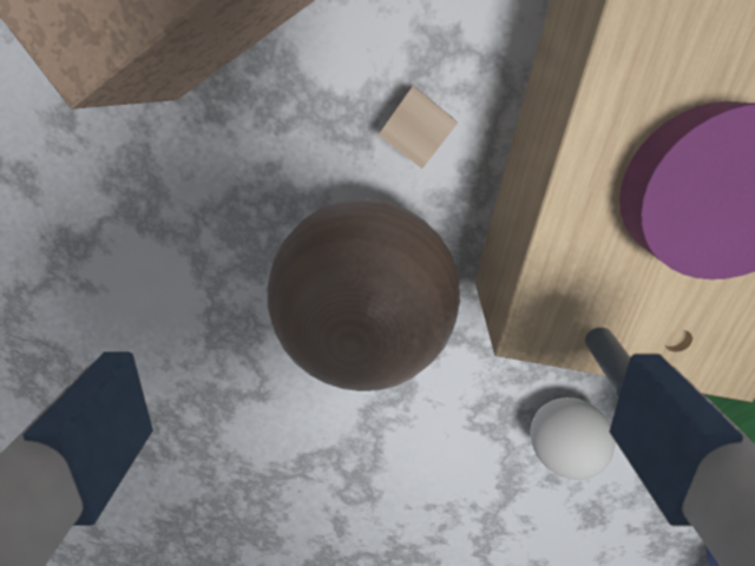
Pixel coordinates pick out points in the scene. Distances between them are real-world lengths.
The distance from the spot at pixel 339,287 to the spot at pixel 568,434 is 0.12 m.
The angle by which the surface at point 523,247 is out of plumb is 1 degree.
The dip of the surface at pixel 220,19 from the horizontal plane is 90 degrees.
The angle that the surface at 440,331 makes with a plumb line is 37 degrees.
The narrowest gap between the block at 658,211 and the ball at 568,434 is 0.04 m.
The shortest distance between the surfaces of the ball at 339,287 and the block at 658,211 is 0.01 m.
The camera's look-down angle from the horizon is 65 degrees.
